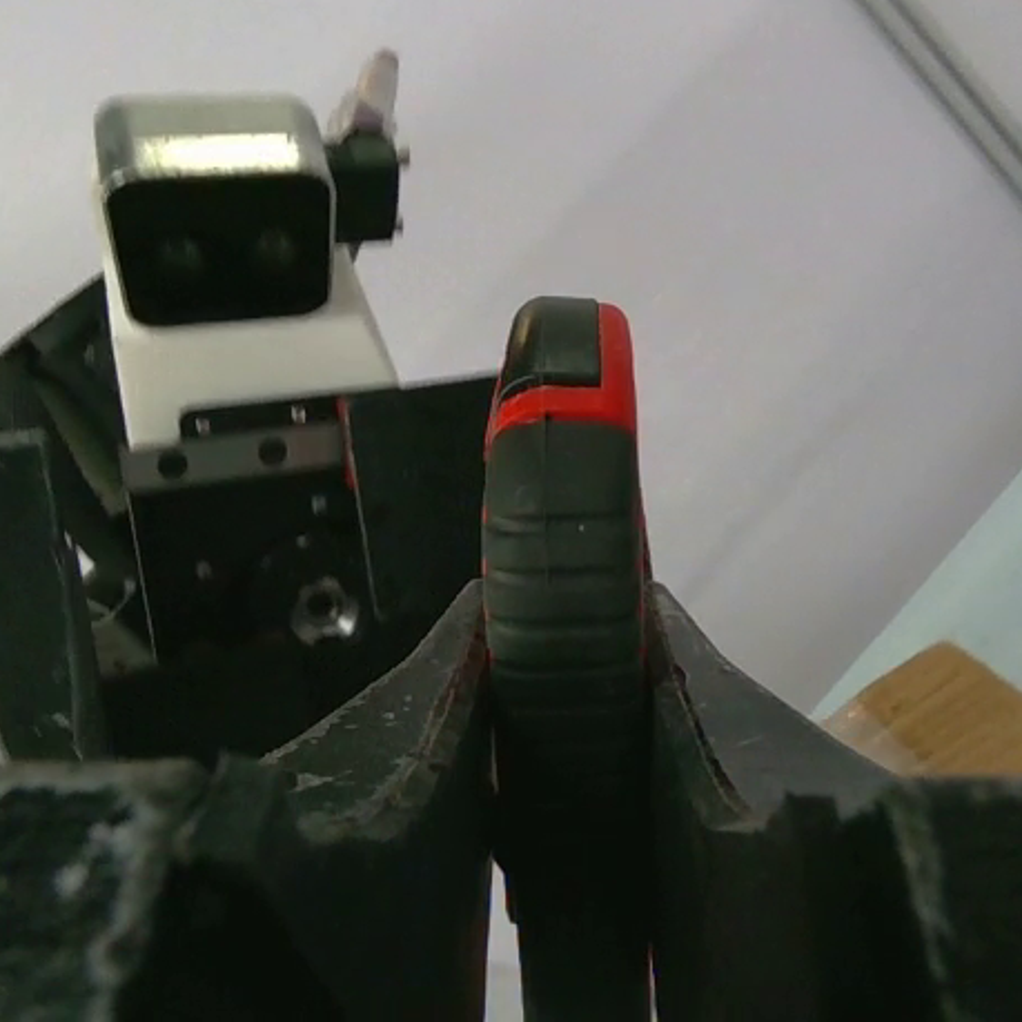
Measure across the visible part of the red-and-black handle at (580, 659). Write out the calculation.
Actual size ≈ 1.6 cm
Opposite edges: (493, 660), (644, 659)
Size in the image = √((644 − 493)² + (660 − 659)²) = 151 px
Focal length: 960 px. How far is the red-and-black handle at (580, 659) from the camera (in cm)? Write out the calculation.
Distance = focal length × actual size ÷ size in the image = 960 × 1.6 ÷ 151 = 10.2 cm
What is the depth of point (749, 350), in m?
0.846
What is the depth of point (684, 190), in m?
0.823
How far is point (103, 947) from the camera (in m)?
0.033
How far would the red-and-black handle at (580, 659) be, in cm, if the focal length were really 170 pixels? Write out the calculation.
Distance = focal length × actual size ÷ size in the image = 170 × 1.6 ÷ 151 = 1.8 cm
